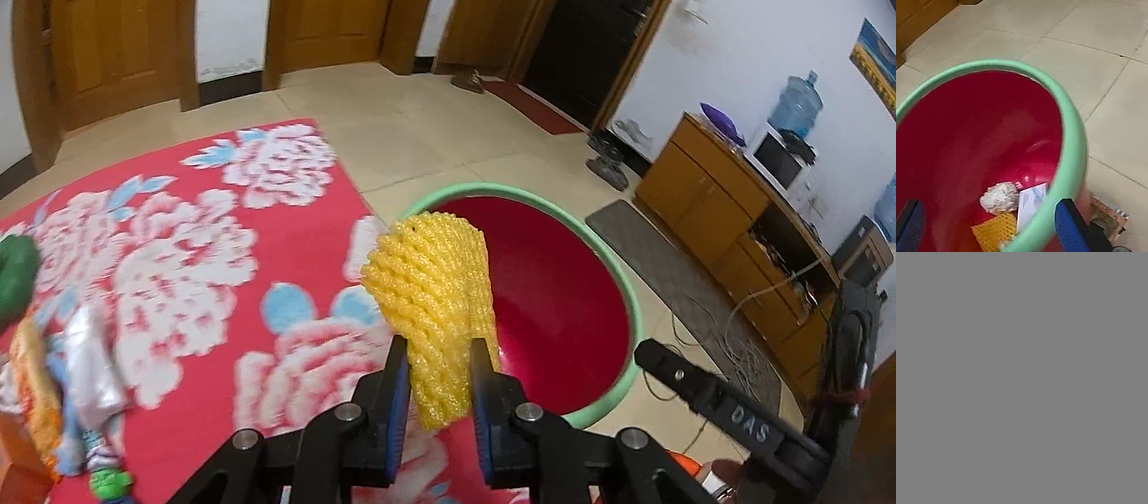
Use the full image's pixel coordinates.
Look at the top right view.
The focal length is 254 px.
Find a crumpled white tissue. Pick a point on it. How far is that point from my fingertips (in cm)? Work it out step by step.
Where the fingertips would meet: pixel (990, 208), depth ≈ 12.9 cm
Crumpled white tissue: pixel (999, 197), depth ≈ 41.9 cm
Ahead = object depth − fingertip depth = 41.9 − 12.9 = 29.0 cm
Right of the fingertips ≈ 1.8 cm
Down from the fingertips ≈ 6.3 cm
Straight-line distance = √(ahead² + right² + down²) = √(29.0² + 1.8² + 6.3²) = 29.7 cm
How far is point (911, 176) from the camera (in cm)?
33.4
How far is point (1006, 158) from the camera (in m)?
0.428
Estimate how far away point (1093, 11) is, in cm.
122.7
